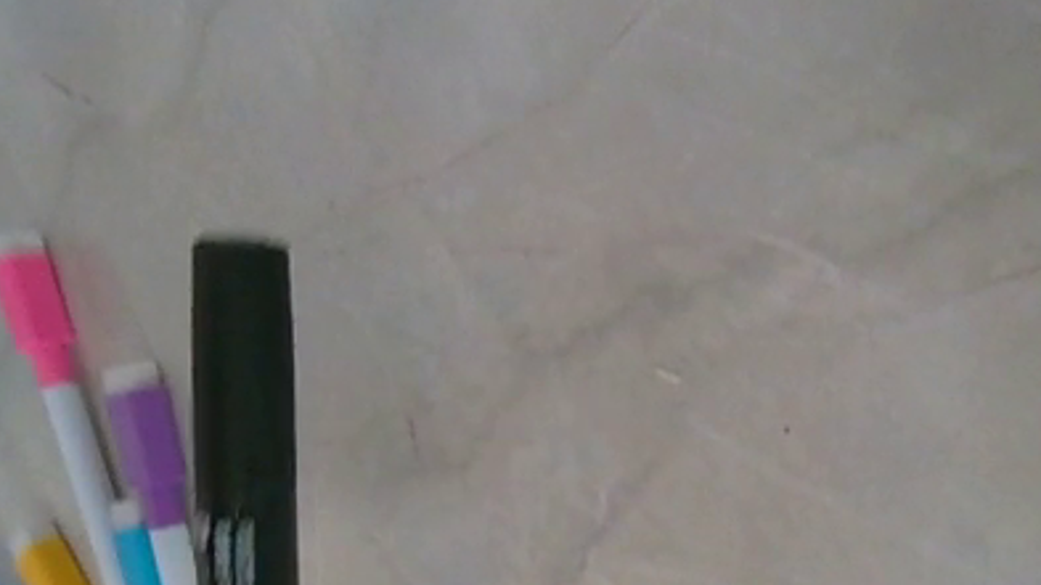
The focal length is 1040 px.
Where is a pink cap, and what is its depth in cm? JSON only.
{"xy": [22, 273], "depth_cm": 26.8}
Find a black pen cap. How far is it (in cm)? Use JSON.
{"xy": [242, 279], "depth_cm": 14.9}
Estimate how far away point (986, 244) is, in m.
0.149
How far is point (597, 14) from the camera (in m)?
0.176
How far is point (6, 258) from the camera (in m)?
0.266
